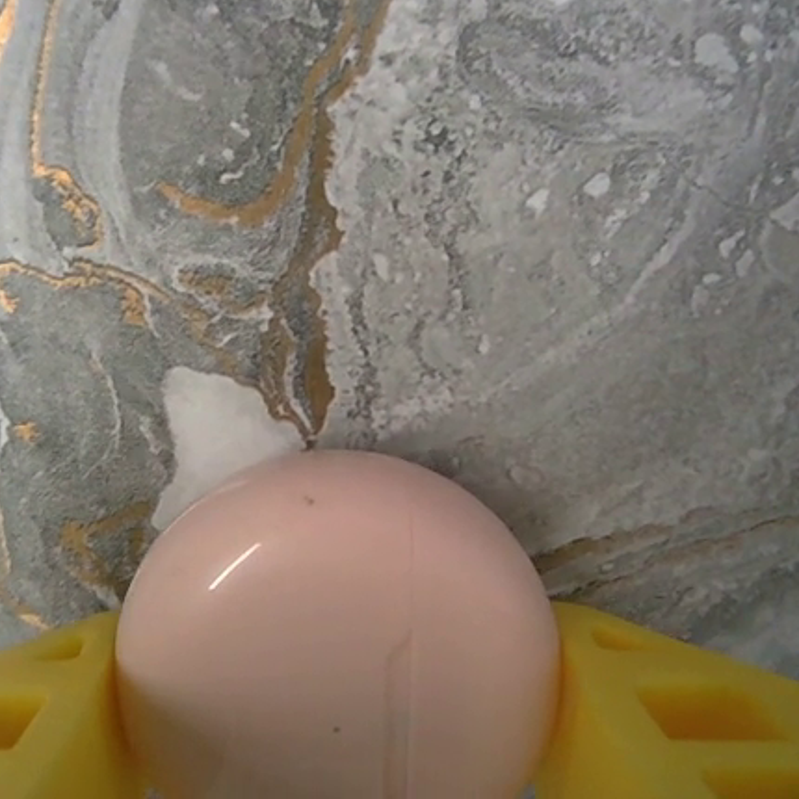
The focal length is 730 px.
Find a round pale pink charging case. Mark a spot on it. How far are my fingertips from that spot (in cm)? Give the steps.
Where the fingertips would meet: at (323, 627), depth ≈ 9.4 cm
Round pale pink charging case: at (339, 627), depth ≈ 7.0 cm
Forward = object depth − fingertip depth = 7.0 − 9.4 = -2.4 cm
Right of the fingertips ≈ 0.1 cm
Down from the fingertips ≈ -0.9 cm
Distance = √(forward² + right² + down²) = √((-2.4)² + 0.1² + (-0.9)²) = 2.6 cm
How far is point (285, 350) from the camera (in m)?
0.09
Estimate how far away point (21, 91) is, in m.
0.08
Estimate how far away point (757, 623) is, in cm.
9.6
